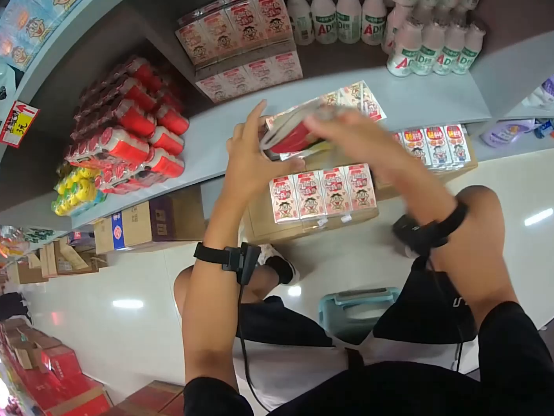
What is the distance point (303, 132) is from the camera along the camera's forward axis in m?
0.299

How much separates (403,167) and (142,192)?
54.0 cm

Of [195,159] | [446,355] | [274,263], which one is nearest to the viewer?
[446,355]

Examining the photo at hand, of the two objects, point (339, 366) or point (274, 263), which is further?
point (274, 263)

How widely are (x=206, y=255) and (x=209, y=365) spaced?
0.162 meters

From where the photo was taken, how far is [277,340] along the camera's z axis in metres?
0.400

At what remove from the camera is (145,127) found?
362mm

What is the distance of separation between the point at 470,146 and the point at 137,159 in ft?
2.369

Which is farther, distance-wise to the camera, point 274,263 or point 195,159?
point 274,263

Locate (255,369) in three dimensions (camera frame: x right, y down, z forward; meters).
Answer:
(-0.049, 0.295, 0.372)

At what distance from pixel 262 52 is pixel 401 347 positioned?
1.952 feet

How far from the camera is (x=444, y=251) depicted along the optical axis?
261mm

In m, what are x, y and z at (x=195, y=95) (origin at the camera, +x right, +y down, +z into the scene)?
(-0.186, -0.247, 0.474)

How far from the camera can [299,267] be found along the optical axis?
0.902 meters

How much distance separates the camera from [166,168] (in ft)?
1.396

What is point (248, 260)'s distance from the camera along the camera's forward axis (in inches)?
15.37

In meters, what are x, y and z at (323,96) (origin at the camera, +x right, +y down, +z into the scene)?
(0.077, -0.195, 0.384)

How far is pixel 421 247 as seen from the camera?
30.9 cm

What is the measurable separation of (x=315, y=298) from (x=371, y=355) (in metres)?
0.528

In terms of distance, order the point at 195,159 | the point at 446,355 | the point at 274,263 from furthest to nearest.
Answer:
the point at 274,263 > the point at 195,159 > the point at 446,355

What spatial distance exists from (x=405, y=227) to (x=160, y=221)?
0.634 metres

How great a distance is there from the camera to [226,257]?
0.344 m
